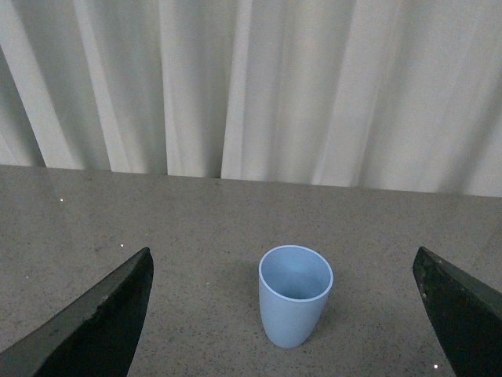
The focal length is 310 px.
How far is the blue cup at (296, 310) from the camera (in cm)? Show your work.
Real size ~ 11.3 cm
Opposite edges: (296, 246), (296, 346)
Size in pixels = 346 - 246 = 100 px
Distance from the camera = focal length * real size / size in pixels = 310 * 11.3 / 100 = 35.0 cm
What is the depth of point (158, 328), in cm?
37.6
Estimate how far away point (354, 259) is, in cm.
49.1
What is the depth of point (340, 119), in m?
0.595
